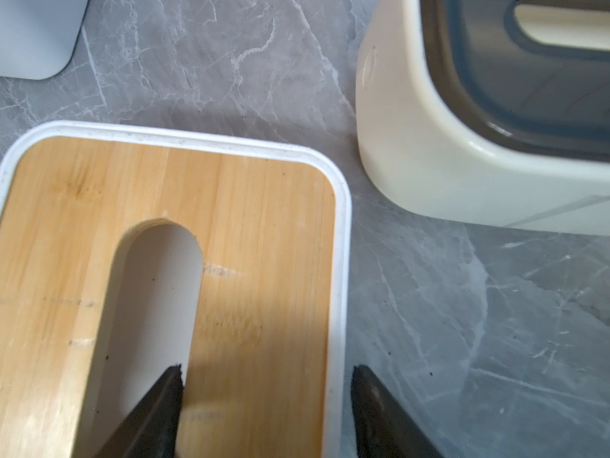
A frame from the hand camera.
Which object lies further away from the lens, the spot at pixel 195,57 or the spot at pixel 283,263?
The spot at pixel 195,57.
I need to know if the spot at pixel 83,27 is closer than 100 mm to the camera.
No.
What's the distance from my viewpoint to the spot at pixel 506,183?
~109 mm.
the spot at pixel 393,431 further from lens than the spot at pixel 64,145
No.
